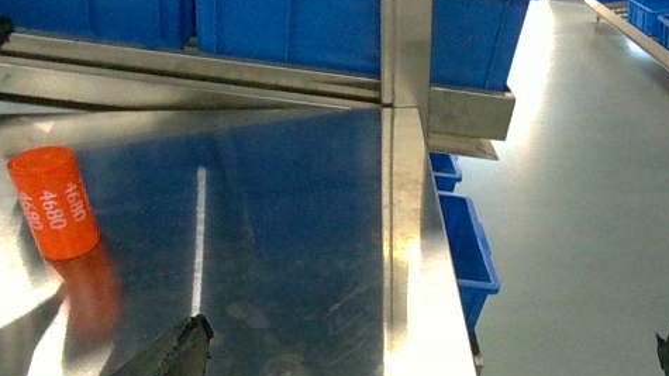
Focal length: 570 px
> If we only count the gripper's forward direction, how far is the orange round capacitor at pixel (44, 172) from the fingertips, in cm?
30.6 centimeters
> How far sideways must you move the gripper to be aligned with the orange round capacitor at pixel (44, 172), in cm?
left 27.2 centimeters
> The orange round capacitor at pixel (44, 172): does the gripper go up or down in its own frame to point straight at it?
down
